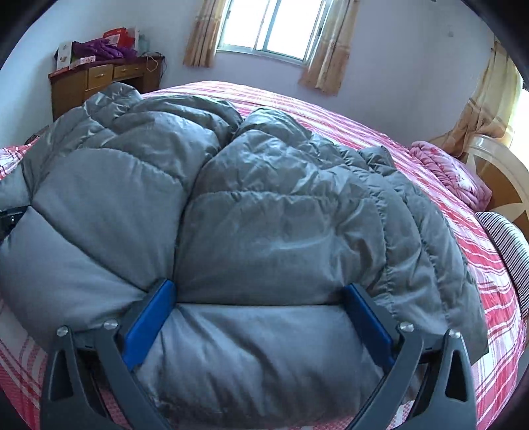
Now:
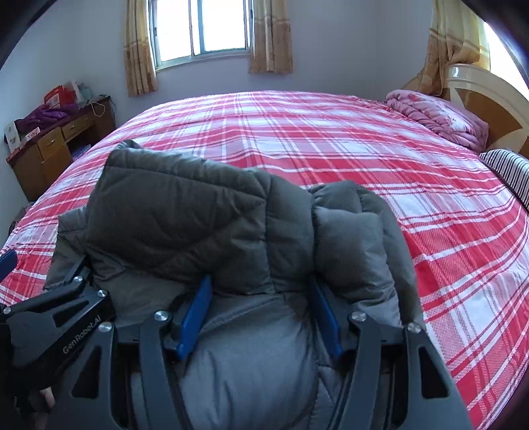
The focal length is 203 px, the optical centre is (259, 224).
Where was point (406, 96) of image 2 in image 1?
[429, 148]
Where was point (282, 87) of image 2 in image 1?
[326, 106]
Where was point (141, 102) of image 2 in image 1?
[192, 73]
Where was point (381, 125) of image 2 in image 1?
[404, 162]
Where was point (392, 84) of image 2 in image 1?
[421, 136]
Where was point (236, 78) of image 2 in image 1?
[286, 84]
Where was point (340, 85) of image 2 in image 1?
[375, 122]
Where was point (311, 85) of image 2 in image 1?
[350, 113]
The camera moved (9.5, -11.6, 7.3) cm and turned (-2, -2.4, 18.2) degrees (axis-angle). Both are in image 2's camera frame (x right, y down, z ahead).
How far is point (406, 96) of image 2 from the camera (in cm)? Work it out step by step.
Match in image 1: (429, 148)
Lens distortion: too large to triangulate
Depth ≈ 73.3 cm
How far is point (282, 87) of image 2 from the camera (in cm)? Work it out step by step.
Match in image 1: (326, 106)
Lens distortion: too large to triangulate
Depth ≈ 165.4 cm
